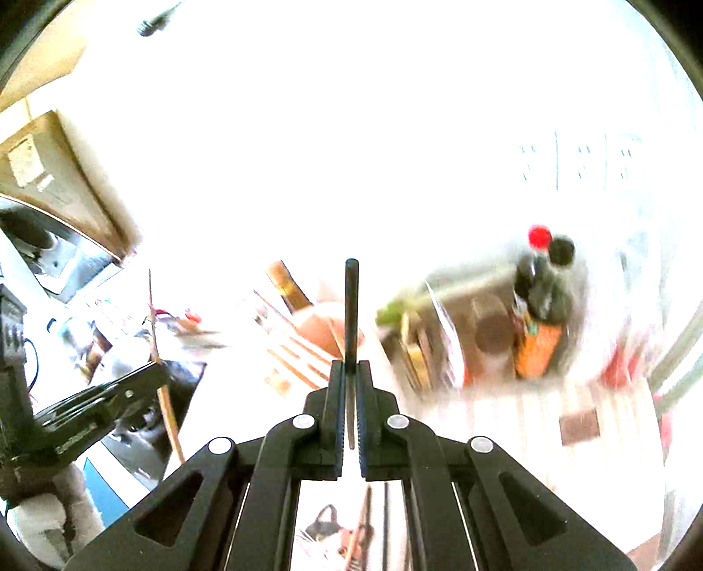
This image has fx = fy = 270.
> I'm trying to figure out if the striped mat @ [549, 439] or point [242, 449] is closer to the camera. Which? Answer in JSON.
{"estimate": "point [242, 449]"}
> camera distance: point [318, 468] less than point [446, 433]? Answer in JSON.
{"estimate": true}
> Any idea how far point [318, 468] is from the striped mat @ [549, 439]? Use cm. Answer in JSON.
{"estimate_cm": 38.7}
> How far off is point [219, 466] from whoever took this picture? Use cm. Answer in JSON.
{"estimate_cm": 5.4}
